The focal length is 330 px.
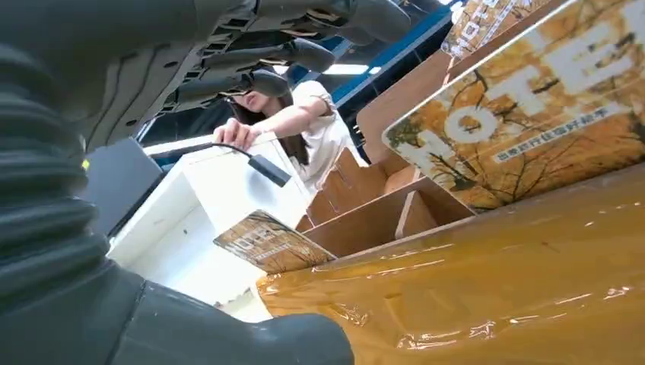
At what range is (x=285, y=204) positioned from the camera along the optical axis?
0.556 metres

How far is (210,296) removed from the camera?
30.72 inches

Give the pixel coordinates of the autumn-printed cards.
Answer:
[272,242]

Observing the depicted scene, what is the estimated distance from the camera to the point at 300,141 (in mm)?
907

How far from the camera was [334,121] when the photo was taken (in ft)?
3.205

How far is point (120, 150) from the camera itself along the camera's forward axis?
523 millimetres
